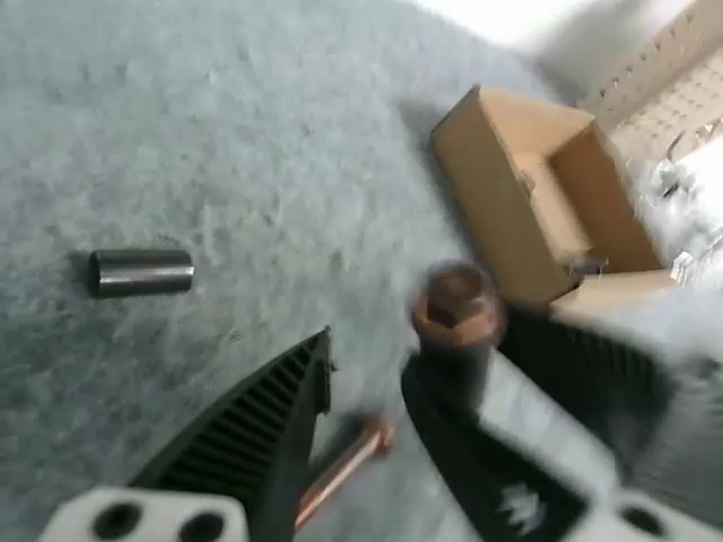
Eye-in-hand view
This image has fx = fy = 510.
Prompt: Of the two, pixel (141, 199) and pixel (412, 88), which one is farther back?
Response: That's pixel (412, 88).

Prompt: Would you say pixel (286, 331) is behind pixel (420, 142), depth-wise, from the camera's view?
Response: Nope.

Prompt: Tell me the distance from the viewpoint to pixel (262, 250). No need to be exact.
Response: About 9 inches from the camera.

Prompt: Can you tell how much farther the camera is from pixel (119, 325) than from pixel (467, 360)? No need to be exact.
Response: The gap is 3 inches.

